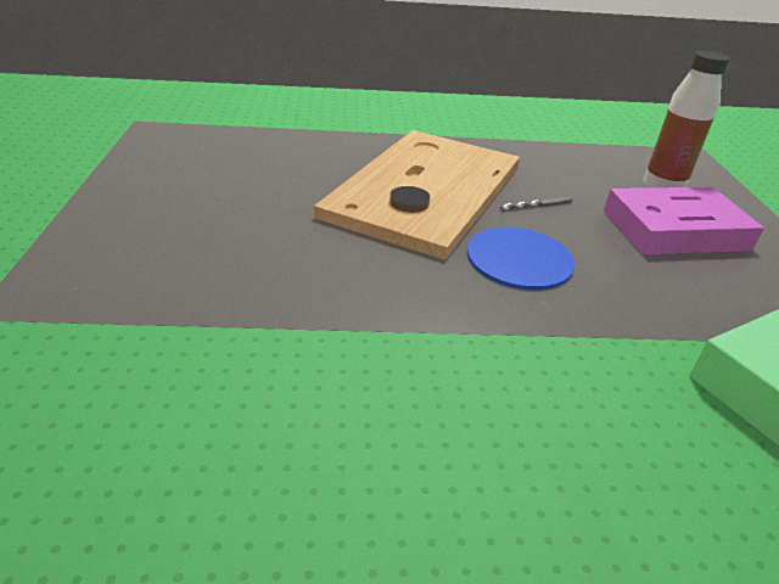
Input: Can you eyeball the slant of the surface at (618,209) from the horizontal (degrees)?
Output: 89
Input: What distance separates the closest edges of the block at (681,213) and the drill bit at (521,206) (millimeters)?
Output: 31
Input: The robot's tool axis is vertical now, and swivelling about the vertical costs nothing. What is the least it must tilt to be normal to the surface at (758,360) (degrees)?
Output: 0
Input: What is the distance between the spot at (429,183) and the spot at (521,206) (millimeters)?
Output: 92
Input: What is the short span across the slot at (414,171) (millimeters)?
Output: 14
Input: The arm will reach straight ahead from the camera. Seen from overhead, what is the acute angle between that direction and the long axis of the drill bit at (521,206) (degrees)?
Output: 67
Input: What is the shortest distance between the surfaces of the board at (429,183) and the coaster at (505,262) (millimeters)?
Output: 9
